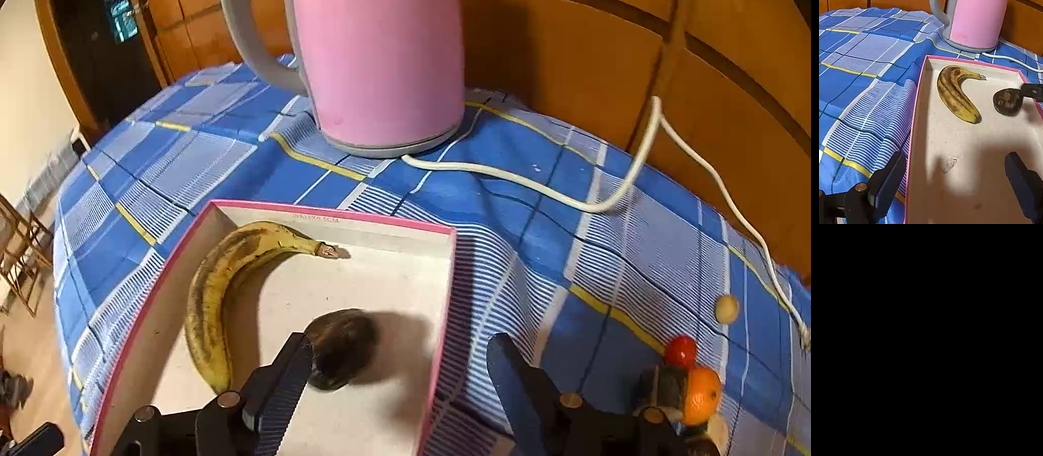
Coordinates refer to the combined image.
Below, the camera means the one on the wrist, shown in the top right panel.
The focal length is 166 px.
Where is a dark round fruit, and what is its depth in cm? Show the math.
Position in the image: (1007, 101)
Opposite edges: (1008, 88), (1008, 116)
Size in pixels = 116 - 88 = 28 px
True size ~ 4.2 cm
Depth = focal length * true size / size in pixels = 166 * 4.2 / 28 = 24.9 cm
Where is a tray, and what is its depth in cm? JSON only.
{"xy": [913, 126], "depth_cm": 17.2}
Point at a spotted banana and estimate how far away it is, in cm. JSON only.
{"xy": [956, 94], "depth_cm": 22.1}
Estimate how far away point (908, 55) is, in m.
0.321
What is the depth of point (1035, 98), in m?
0.157
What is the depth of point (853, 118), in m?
0.190
